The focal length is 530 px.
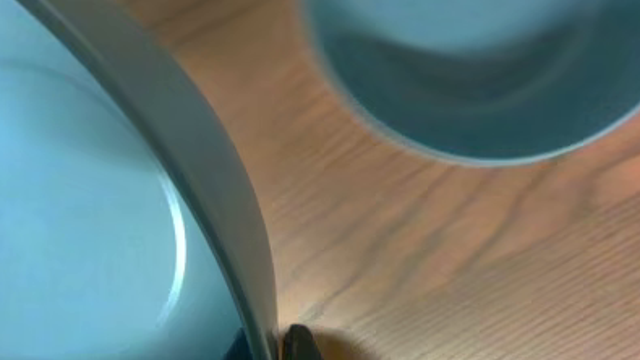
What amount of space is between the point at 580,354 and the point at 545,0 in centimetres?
19.3

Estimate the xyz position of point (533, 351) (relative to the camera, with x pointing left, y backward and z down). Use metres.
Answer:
(-0.119, -0.308, 0.096)

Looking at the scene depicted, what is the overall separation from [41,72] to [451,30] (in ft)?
0.748

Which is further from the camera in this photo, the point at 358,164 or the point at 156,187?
the point at 358,164

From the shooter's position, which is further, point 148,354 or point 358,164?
point 358,164

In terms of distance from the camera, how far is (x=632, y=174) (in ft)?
0.965

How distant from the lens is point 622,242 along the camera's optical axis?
29.8cm

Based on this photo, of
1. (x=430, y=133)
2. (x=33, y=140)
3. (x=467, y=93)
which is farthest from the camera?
(x=467, y=93)

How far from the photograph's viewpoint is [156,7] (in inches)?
11.89

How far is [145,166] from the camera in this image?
0.126 m

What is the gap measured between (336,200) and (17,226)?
197mm

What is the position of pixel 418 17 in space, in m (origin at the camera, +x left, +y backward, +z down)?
(-0.053, -0.292, -0.089)

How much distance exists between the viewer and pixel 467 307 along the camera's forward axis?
12.11 inches

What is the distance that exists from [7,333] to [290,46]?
0.212m

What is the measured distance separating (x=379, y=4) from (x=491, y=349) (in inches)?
8.03

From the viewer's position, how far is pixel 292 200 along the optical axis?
30.8 centimetres

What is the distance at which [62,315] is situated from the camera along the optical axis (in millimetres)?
138

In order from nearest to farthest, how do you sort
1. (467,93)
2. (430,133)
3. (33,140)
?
(33,140)
(430,133)
(467,93)

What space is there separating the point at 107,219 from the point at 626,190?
272mm

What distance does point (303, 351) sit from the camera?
0.081 metres

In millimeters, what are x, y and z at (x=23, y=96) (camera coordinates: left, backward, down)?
(72, -120, -20)

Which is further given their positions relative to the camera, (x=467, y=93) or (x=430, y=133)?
(x=467, y=93)

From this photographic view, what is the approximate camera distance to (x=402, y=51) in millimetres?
295
